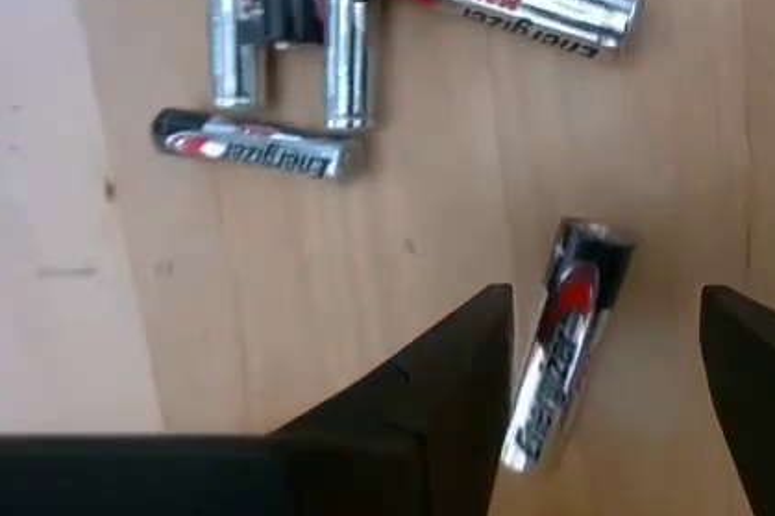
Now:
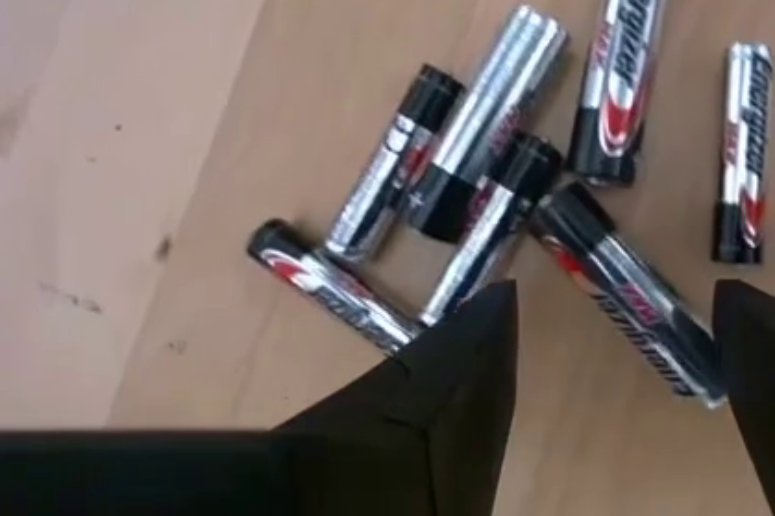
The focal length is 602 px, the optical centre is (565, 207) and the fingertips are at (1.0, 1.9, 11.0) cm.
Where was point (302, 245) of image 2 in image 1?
[198, 118]
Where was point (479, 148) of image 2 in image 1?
out of view
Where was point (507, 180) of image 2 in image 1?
out of view
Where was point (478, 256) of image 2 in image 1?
[346, 38]
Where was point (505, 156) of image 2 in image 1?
out of view
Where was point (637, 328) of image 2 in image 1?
[511, 19]
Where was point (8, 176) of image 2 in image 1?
out of view
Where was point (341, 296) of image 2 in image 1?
[248, 143]
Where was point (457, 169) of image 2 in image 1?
out of view
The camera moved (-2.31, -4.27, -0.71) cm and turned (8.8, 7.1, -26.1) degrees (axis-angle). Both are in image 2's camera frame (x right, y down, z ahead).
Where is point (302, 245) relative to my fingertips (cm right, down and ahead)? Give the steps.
Match in image 1: (198, 118)
Lens distortion: small
Without the rotation = (198, 118) rotated by (-8.8, -7.1, 26.1) degrees = (166, 28)
Shift in y = 28 − 245 = -217 px
Pixels from centre = 28 − 207 = -179 px
Depth = (focal length × move down − pixels from centre × move ahead) ÷ shift = (602 × (-4.27) − (-179) × (-0.71)) ÷ (-217) = (-2570.54 − 127.09) ÷ (-217) = -2697.63 ÷ (-217) = 12.4 cm
Right of the camera = (x − centre x) × depth ÷ focal length = (302 − 565) × 12.4 ÷ 602 = -5.4 cm
Down from the camera = (y − centre y) × depth ÷ focal length = (245 − 207) × 12.4 ÷ 602 = 0.8 cm
From the fingertips = (right, down, depth) − fingertips = (-5.4, 0.8, 12.4) − (1.0, 1.9, 11.0) = (-6.4, -1.1, 1.4) cm
Between the fingers? no
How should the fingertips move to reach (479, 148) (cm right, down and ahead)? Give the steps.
Match in image 1: out of view, so can't triangulate
Estimated depth ≈ 11.7 cm
Right of the camera = (x − centre x) × depth ÷ focal length = (479 − 565) × 11.7 ÷ 602 = -1.7 cm
Down from the camera = (y − centre y) × depth ÷ focal length = (148 − 207) × 11.7 ÷ 602 = -1.1 cm
From the fingertips = (right, down, depth) − fingertips = (-1.7, -1.1, 11.7) − (1.0, 1.9, 11.0) = (-2.7, -3.0, 0.7) cm
Between the fingers? no
